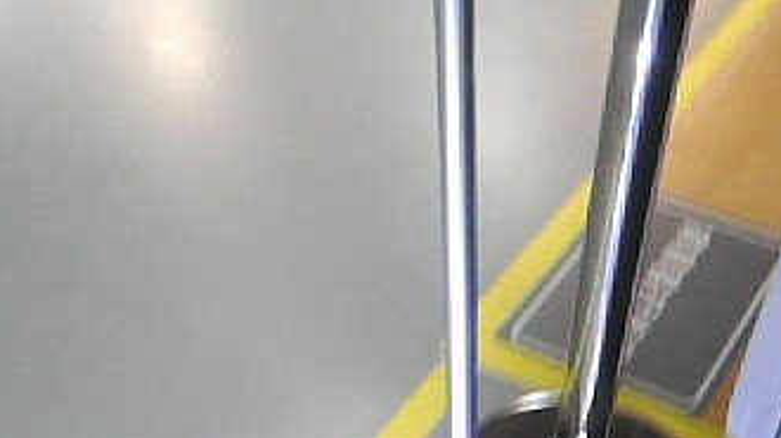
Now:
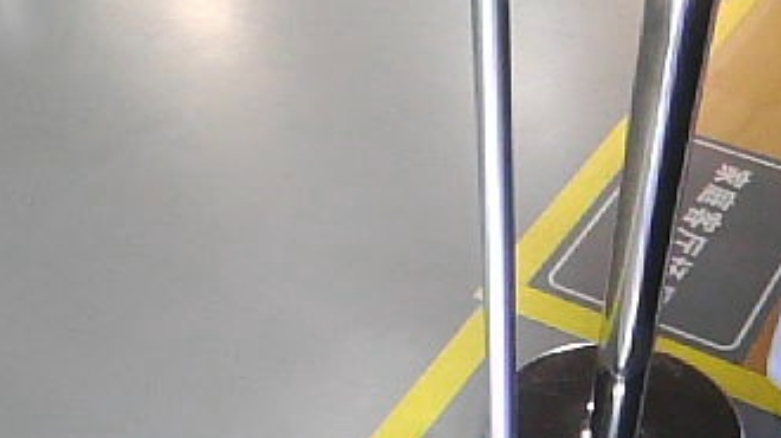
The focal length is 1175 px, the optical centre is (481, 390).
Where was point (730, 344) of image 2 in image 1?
[688, 403]
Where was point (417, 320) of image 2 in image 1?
[383, 372]
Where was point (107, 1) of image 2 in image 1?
[81, 51]
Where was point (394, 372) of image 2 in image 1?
[358, 423]
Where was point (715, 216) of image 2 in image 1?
[677, 273]
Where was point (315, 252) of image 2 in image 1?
[283, 302]
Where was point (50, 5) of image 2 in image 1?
[24, 54]
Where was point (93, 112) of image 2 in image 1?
[64, 160]
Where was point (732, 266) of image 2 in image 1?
[692, 325]
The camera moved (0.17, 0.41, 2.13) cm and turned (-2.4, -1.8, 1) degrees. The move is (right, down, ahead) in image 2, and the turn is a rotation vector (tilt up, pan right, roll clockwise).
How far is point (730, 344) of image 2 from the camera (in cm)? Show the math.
Match in image 1: (688, 403)
Lens distortion: small
With the camera's turn undone = (688, 403) rotated by (2.4, 1.8, -1) degrees = (726, 350)
Parallax in y = 350 - 344 = 6 px, too small to triangulate
Depth by eye ≈ 147.0 cm
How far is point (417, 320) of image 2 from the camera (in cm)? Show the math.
Match in image 1: (383, 372)
Lens distortion: small
With the camera's turn undone = (383, 372) rotated by (2.4, 1.8, -1) degrees = (419, 324)
Parallax in y = 324 - 320 = 4 px, too small to triangulate
Depth by eye ≈ 147.5 cm
